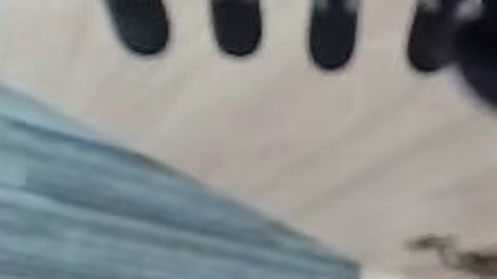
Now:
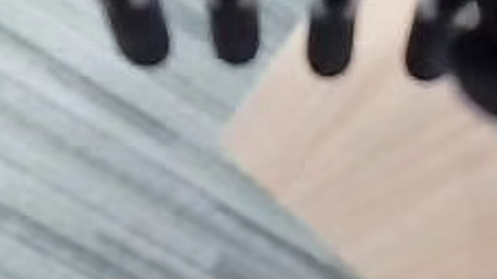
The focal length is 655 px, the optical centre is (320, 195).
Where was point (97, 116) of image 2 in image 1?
out of view
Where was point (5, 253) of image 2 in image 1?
out of view
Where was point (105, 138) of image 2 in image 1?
out of view
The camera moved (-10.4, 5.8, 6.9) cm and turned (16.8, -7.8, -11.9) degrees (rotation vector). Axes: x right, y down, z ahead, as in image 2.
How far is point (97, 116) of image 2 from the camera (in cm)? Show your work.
Same point in image 1: out of view, so can't triangulate
Depth by eye ≈ 53.1 cm
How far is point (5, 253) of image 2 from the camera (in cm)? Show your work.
Same point in image 1: out of view, so can't triangulate
Depth by eye ≈ 46.0 cm
